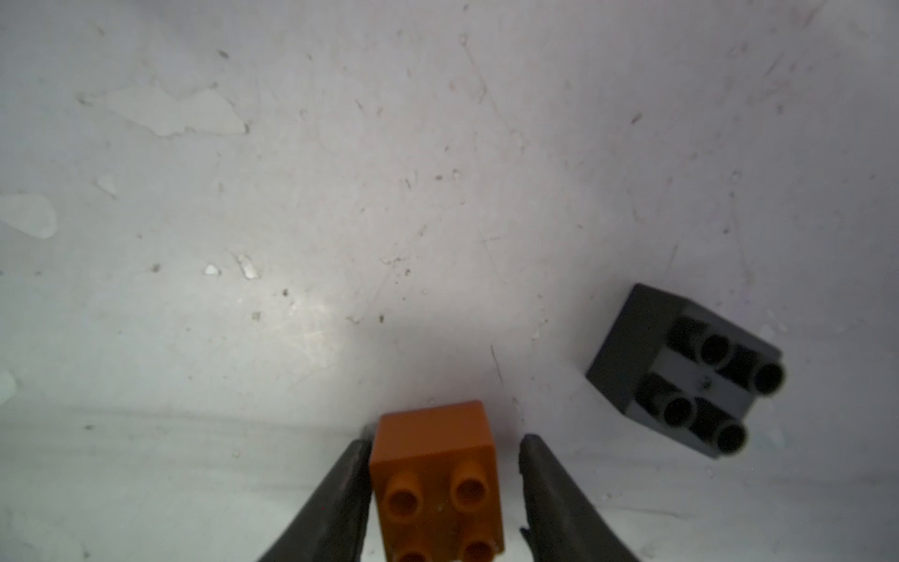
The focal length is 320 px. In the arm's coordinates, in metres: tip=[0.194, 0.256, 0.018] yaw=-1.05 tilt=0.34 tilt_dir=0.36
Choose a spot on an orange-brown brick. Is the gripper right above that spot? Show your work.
Orange-brown brick: pixel (437, 486)
Where the gripper would land: (445, 454)
Offset right in the image ≈ -0.002 m
Offset up in the image ≈ 0.004 m
Image right, in the arm's axes = (cos(yaw), sin(yaw)) = (cos(-1.05), sin(-1.05)) = (0.498, -0.867)
Image up, in the arm's axes = (-sin(yaw), cos(yaw)) = (0.867, 0.498)
Move = offset right × image right + offset up × image up = -0.002 × (0.498, -0.867) + 0.004 × (0.867, 0.498) = (0.002, 0.004) m
Goal = tip + move = (0.194, 0.256) + (0.002, 0.004) = (0.196, 0.260) m
Length of the move = √(0.002² + 0.004²) = 0.004 m
Lined up (within 0.02 m)? 0.004 < 0.02, so yes
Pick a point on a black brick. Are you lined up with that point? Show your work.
Black brick: pixel (681, 370)
Where the gripper would land: (445, 454)
Offset right in the image ≈ 0.057 m
Offset up in the image ≈ 0.032 m
Image right, in the arm's axes = (cos(yaw), sin(yaw)) = (cos(-1.05), sin(-1.05)) = (0.498, -0.867)
Image up, in the arm's axes = (-sin(yaw), cos(yaw)) = (0.867, 0.498)
Move = offset right × image right + offset up × image up = 0.057 × (0.498, -0.867) + 0.032 × (0.867, 0.498) = (0.056, -0.033) m
Goal = tip + move = (0.194, 0.256) + (0.056, -0.033) = (0.250, 0.223) m
Length of the move = √(0.056² + (-0.033)²) = 0.065 m
Lined up (within 0.02 m)? 0.065 ≥ 0.02, so no
